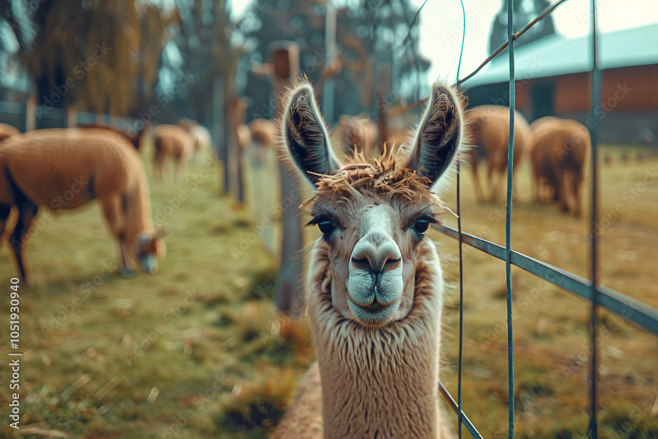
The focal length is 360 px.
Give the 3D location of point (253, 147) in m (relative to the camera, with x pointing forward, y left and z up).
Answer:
(15.65, 3.30, 3.14)

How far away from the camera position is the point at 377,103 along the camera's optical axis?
148 inches

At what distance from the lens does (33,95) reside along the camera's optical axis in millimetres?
6828

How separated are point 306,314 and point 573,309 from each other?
13.2 feet

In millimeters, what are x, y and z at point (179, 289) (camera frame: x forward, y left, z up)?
(5582, 2306, -1079)

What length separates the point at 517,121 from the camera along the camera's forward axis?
690cm

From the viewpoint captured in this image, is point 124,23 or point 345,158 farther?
point 124,23

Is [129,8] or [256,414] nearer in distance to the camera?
[256,414]

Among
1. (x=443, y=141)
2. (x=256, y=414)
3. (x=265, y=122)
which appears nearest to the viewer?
(x=443, y=141)

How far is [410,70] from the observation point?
10.0 feet

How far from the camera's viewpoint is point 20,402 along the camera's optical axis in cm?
306

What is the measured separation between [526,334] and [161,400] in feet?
12.3

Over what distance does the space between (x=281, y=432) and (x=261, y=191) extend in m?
7.61

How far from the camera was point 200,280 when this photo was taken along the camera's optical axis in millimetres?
5934

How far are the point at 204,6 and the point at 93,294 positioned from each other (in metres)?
12.8

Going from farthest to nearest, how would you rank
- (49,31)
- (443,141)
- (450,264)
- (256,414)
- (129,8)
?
(129,8), (49,31), (256,414), (450,264), (443,141)

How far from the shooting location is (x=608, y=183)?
8.21m

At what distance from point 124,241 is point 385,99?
15.6ft

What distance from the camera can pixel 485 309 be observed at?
4562 mm

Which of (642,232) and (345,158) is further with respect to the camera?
(642,232)

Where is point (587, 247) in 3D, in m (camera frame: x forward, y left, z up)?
(6.00, -4.30, -0.47)

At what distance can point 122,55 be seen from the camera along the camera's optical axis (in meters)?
7.38

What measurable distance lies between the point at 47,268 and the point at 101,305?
162 centimetres
